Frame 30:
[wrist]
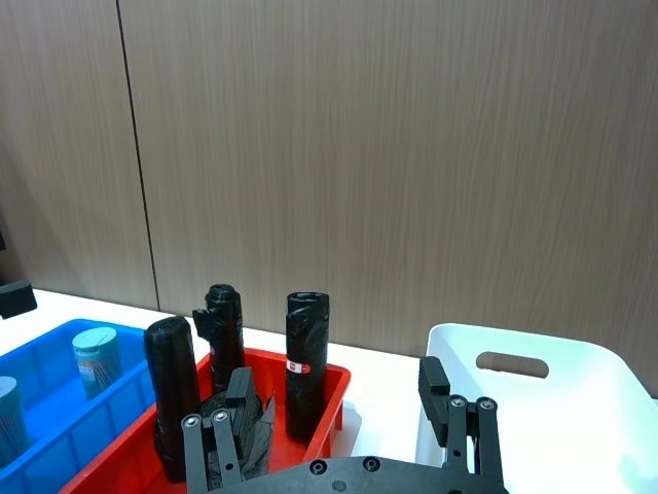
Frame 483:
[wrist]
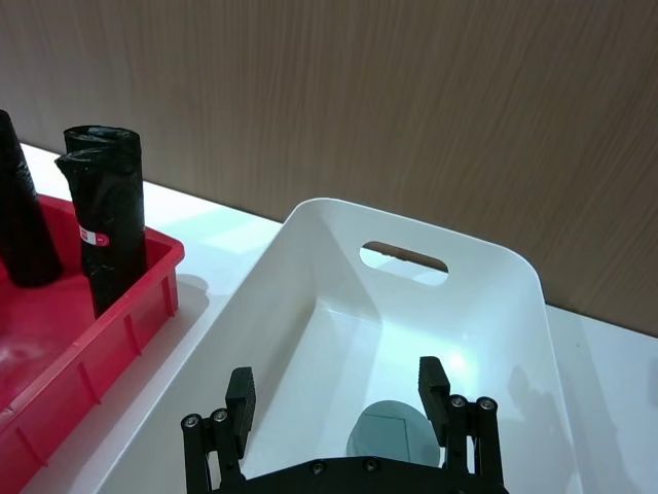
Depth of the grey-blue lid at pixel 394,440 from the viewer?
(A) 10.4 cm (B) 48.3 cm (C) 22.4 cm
(C) 22.4 cm

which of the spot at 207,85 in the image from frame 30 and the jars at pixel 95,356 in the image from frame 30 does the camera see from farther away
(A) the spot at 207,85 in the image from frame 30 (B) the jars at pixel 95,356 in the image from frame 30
(A) the spot at 207,85 in the image from frame 30

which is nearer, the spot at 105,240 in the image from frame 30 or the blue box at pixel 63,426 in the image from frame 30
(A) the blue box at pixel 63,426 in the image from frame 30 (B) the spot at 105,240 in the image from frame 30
(A) the blue box at pixel 63,426 in the image from frame 30

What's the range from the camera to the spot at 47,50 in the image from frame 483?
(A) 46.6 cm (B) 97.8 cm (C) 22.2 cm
(A) 46.6 cm

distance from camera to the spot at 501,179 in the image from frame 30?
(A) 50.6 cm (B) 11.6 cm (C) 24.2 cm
(A) 50.6 cm

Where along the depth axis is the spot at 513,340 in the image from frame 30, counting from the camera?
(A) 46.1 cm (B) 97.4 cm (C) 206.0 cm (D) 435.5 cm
(A) 46.1 cm

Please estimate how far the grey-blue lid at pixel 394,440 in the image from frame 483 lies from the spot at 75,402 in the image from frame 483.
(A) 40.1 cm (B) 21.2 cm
(B) 21.2 cm

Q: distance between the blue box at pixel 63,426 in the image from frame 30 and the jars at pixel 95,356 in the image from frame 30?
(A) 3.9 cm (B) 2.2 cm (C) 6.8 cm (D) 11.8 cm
(D) 11.8 cm

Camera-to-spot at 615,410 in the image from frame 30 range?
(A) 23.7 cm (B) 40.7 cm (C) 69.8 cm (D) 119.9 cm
(B) 40.7 cm

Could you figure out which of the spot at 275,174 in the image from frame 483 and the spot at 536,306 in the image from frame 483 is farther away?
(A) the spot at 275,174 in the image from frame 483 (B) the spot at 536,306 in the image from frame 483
(A) the spot at 275,174 in the image from frame 483

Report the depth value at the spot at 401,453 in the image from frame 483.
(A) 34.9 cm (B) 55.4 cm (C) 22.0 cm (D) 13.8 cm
(C) 22.0 cm

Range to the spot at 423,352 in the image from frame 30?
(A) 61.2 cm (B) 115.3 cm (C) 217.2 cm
(A) 61.2 cm

